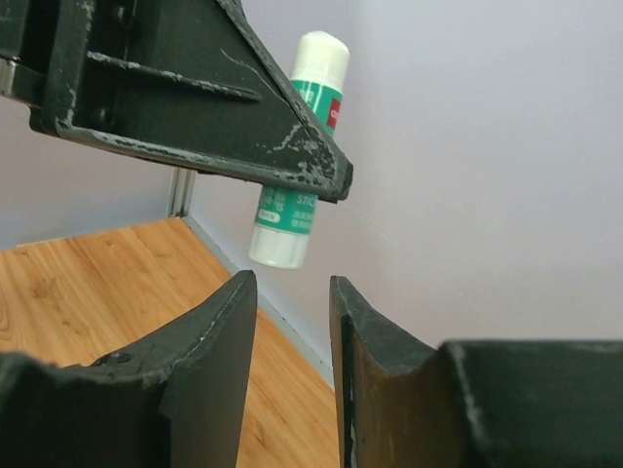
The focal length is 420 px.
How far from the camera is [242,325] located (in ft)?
0.401

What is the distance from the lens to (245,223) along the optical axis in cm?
74.7

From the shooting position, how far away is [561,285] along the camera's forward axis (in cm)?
40.9

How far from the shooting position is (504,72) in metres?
0.412

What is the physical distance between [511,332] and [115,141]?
1.477 feet

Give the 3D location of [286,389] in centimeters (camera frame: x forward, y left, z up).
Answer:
(58.6, 3.5, -21.8)

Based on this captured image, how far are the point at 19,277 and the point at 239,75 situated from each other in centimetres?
63.2

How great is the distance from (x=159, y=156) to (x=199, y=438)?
0.259ft

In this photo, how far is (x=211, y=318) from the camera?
102 millimetres

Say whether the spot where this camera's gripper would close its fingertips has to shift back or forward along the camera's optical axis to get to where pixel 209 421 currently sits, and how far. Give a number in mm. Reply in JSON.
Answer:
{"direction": "back", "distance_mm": 66}

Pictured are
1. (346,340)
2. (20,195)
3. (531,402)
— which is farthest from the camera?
(20,195)

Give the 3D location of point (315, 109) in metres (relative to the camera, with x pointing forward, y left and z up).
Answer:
(0.130, -0.001, 0.039)

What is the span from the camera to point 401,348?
3.19 inches

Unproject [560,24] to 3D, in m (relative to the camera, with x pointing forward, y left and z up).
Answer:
(0.374, -0.224, 0.188)

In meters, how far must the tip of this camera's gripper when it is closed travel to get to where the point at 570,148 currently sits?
0.354

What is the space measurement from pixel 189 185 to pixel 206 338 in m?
0.797

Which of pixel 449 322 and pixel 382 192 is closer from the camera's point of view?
pixel 449 322

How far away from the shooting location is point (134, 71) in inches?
4.70

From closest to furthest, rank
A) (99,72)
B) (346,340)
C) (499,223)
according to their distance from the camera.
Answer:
(346,340), (99,72), (499,223)

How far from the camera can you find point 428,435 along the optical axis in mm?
40

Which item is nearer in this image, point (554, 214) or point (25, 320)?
point (554, 214)

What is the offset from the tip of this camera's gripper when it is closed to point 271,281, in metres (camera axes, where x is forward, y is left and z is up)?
(0.577, 0.063, -0.065)

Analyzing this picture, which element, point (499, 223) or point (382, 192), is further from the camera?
point (382, 192)

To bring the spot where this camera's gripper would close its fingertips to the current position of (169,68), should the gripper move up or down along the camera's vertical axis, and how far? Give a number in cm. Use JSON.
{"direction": "up", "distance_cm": 6.7}

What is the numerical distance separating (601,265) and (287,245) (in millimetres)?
371

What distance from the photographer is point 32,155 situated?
2.061ft

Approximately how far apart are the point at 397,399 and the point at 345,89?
1.772 feet
